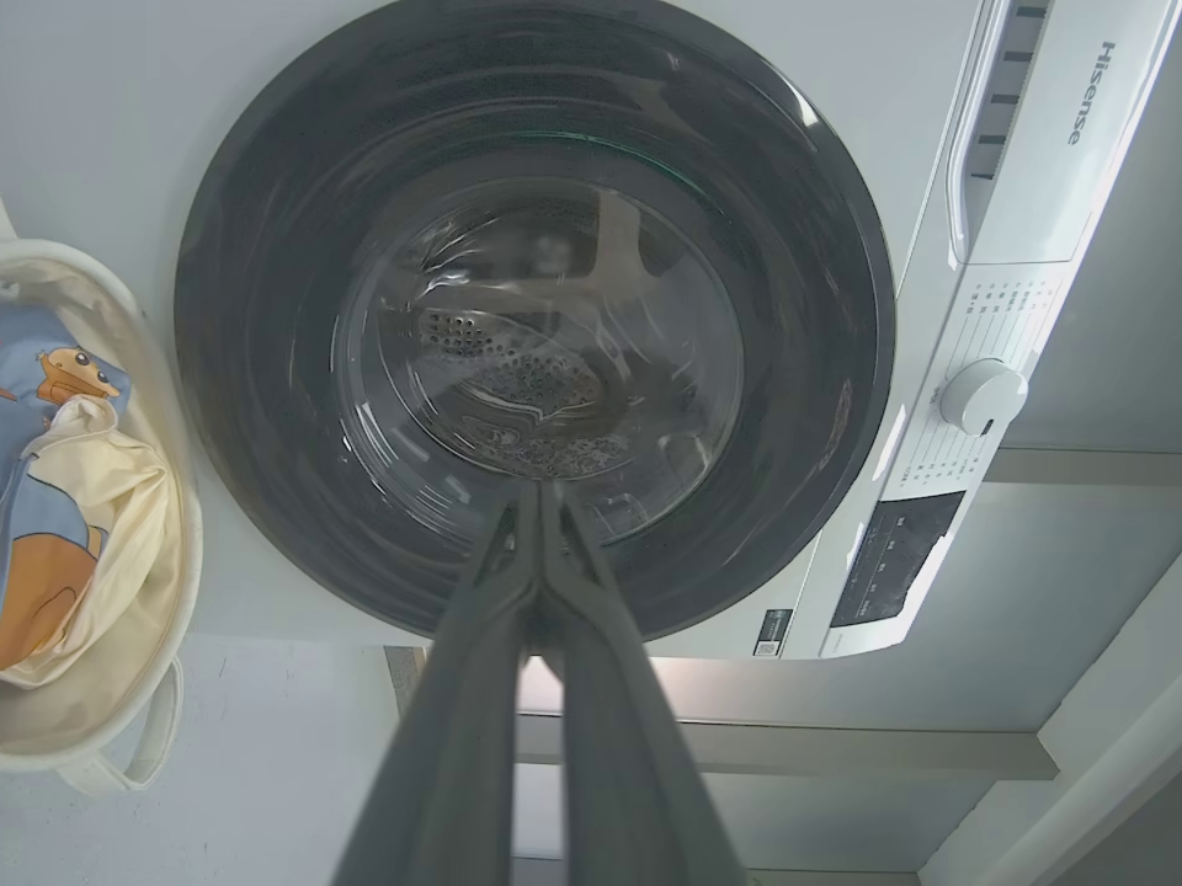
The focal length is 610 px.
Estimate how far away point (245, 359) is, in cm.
41.8
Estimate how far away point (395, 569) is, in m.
0.514
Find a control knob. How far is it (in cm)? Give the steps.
Location: (984, 396)
Opposite edges: (961, 429), (1005, 364)
Size in the image = √((1005 − 961)² + (429 − 364)²) = 78 px
Real size ≈ 5.2 cm
Distance = focal length × real size / size in the image = 610 × 5.2 / 78 = 40.7 cm
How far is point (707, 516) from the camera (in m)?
0.477
